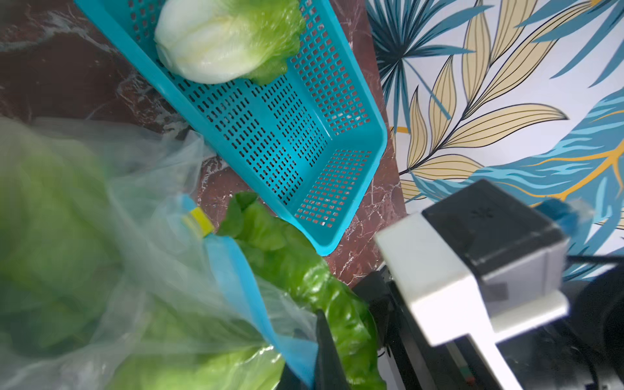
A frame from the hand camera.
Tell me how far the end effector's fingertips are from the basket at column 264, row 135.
The fingertips are 12.1 in from the basket at column 264, row 135.
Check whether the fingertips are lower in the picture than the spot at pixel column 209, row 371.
No.
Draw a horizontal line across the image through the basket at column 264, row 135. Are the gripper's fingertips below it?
Yes.
